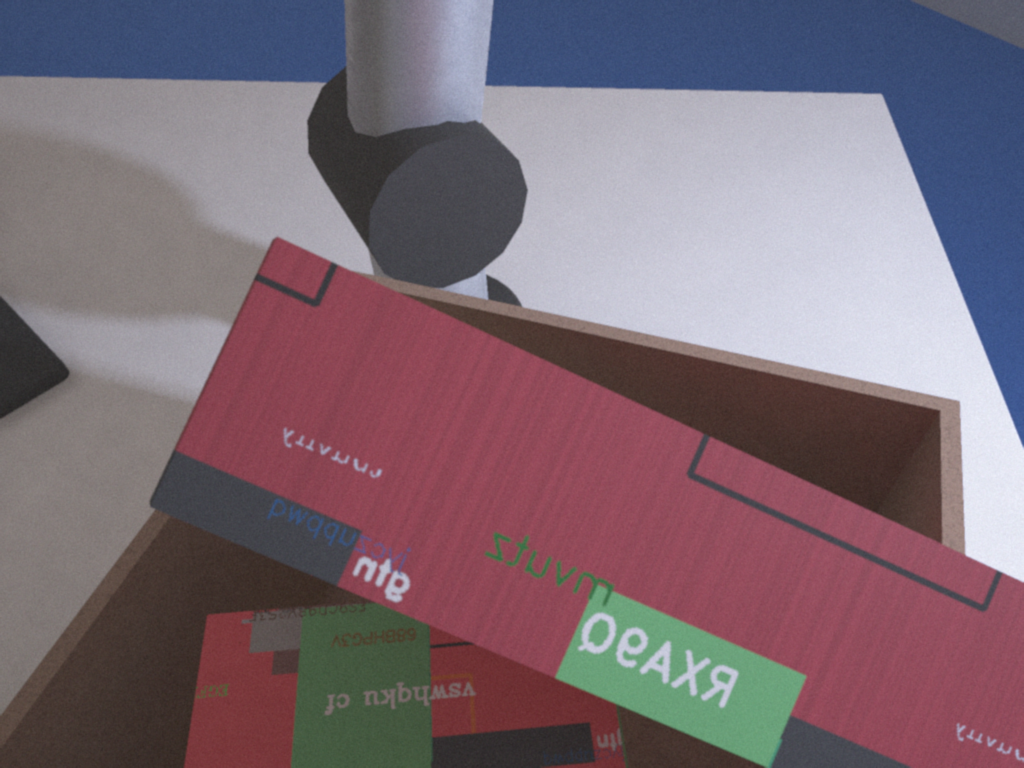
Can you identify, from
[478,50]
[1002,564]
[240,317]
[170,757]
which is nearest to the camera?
[240,317]

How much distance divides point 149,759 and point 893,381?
1.691 feet

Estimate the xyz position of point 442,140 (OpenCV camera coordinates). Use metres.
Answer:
(-0.036, -0.127, 0.395)

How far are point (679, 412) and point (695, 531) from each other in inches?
9.18

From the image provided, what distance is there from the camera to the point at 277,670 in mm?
264

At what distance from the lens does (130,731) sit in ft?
1.010

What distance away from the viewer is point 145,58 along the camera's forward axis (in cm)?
287.1

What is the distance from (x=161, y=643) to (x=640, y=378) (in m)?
0.242

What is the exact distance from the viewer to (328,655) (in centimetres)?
26.7

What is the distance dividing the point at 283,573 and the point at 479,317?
0.563 ft

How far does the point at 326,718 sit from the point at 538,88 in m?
0.747

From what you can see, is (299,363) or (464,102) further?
(464,102)

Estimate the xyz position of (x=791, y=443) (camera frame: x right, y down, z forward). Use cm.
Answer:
(13.5, 2.9, 36.6)

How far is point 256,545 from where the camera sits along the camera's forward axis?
5.56 inches

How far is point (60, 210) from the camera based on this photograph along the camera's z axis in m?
0.730

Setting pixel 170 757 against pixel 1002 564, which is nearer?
pixel 170 757

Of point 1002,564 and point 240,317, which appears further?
point 1002,564

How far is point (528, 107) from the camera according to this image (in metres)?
0.822

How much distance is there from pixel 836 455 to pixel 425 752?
23.3 cm

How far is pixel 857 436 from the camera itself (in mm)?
348

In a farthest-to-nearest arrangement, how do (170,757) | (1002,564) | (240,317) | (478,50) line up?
(1002,564) → (478,50) → (170,757) → (240,317)

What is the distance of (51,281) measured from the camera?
0.661 m

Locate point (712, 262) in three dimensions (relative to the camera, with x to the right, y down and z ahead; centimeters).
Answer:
(17.1, -10.3, 64.4)
